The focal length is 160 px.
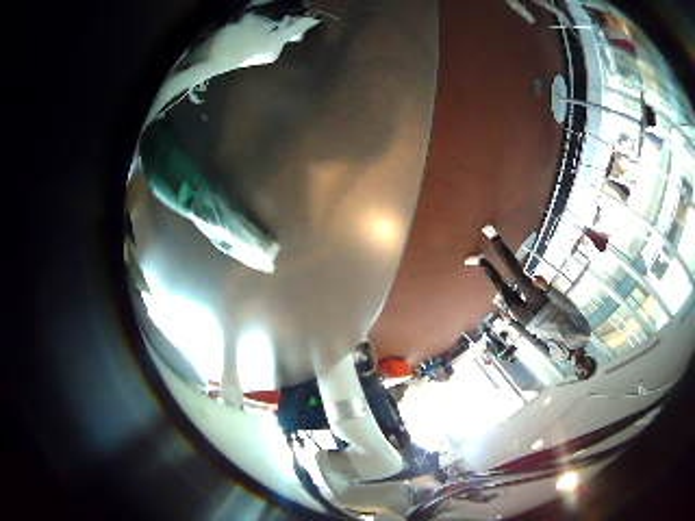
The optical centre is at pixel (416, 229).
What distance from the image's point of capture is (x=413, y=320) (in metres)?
2.00

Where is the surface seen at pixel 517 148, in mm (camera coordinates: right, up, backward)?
(919, 741, -1243)

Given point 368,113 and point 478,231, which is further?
point 478,231

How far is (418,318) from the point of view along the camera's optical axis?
2.02 metres

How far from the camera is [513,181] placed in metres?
1.45

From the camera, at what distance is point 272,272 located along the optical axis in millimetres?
71

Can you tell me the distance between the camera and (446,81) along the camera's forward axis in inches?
27.82

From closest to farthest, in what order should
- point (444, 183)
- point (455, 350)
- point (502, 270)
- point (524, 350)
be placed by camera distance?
point (444, 183) → point (502, 270) → point (524, 350) → point (455, 350)

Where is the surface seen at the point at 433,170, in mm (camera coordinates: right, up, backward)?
(100, 374, -989)

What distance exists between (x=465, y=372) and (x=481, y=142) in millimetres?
6820

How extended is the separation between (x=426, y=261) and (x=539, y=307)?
3.520 feet

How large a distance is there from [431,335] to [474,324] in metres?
1.90

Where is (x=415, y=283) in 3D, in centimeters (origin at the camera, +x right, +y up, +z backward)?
(-1.5, -52.5, -154.4)

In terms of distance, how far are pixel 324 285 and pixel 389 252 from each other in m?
0.05

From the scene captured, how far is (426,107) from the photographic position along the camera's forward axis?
0.220ft

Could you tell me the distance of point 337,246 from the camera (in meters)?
0.08

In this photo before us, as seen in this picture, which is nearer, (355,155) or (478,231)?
(355,155)

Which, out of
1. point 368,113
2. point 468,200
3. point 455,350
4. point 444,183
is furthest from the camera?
point 455,350

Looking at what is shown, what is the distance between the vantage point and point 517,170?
139.5 cm

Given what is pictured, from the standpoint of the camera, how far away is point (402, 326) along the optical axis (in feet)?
6.43

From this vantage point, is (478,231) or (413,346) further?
(413,346)

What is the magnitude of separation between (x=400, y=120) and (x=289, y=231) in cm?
7.4

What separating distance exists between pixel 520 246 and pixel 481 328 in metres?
3.45
